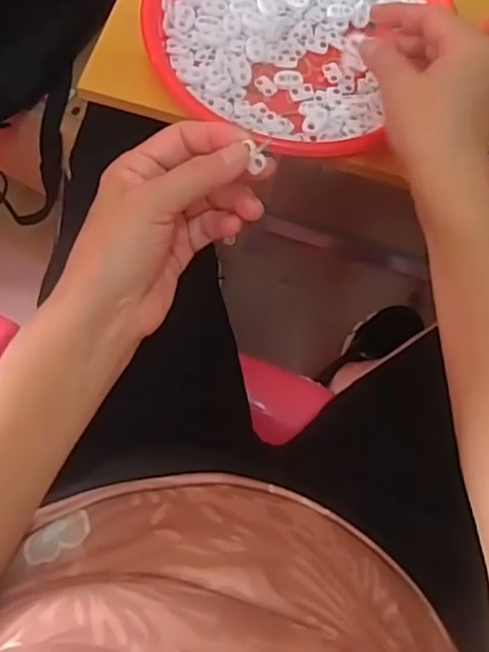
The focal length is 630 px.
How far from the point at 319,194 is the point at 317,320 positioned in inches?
7.25

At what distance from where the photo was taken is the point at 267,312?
936mm

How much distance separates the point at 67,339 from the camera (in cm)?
30.9

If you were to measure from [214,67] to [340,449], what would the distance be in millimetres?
385

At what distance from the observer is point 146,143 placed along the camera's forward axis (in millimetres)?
336

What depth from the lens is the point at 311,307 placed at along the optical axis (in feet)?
3.069

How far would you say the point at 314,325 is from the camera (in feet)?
3.084

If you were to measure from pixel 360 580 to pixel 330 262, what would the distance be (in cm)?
57.3

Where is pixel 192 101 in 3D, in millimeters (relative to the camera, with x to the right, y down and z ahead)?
(-38, -166, 446)

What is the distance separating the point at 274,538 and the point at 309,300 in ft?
1.896

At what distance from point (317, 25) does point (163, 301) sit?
28.7 centimetres

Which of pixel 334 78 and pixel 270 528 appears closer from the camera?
pixel 270 528

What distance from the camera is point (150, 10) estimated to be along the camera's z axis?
0.451 metres

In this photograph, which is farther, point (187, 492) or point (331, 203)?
point (331, 203)

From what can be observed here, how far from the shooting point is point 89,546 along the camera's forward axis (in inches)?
14.86

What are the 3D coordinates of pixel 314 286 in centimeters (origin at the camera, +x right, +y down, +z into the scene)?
(9.9, -6.2, 92.7)

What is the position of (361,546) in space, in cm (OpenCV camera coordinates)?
(6.8, 12.8, 41.5)

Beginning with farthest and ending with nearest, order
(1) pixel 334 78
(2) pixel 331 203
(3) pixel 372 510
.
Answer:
1. (2) pixel 331 203
2. (3) pixel 372 510
3. (1) pixel 334 78

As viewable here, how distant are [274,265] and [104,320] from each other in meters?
0.631

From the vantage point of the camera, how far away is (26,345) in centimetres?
31.5

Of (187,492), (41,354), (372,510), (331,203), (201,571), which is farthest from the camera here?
(331,203)

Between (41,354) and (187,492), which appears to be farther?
(187,492)

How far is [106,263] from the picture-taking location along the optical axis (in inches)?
11.75
